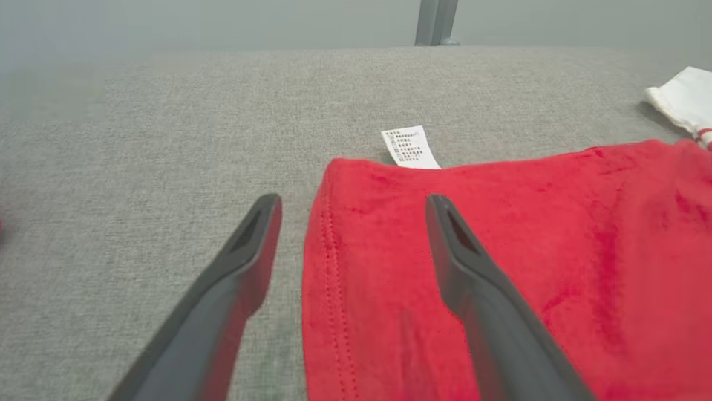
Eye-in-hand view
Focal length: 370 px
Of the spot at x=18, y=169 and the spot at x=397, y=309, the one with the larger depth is the spot at x=18, y=169.
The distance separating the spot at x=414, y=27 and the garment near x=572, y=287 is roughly fifty-nine centimetres.
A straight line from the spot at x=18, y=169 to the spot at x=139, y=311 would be thirteen centimetres long.
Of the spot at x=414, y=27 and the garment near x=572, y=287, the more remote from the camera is the spot at x=414, y=27.
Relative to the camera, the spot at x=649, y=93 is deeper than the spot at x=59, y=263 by ten centimetres.
